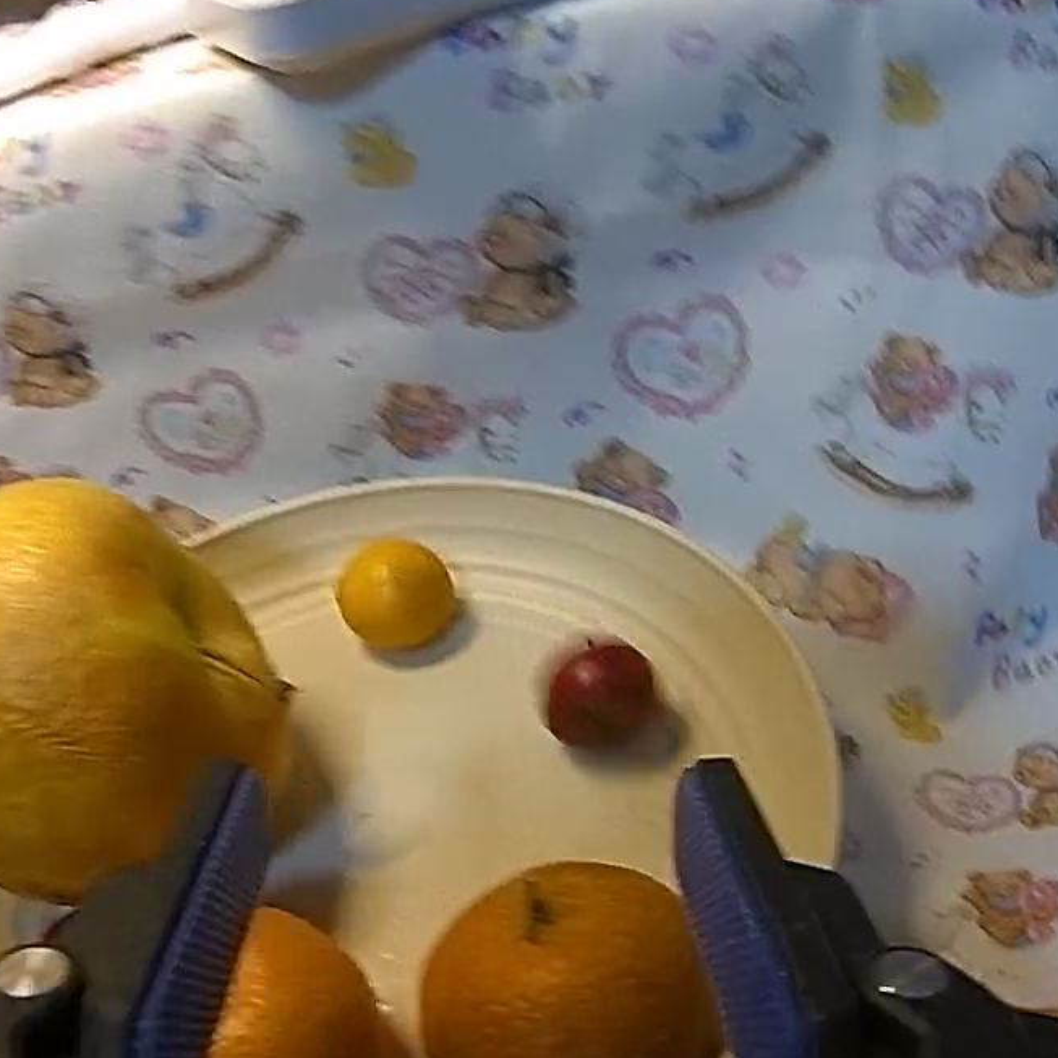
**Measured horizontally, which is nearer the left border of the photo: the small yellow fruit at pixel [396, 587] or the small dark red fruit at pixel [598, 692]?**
the small yellow fruit

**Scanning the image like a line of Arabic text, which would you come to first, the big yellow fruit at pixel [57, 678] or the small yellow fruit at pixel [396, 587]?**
the small yellow fruit

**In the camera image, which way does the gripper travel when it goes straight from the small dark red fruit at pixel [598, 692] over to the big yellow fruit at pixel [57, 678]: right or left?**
left

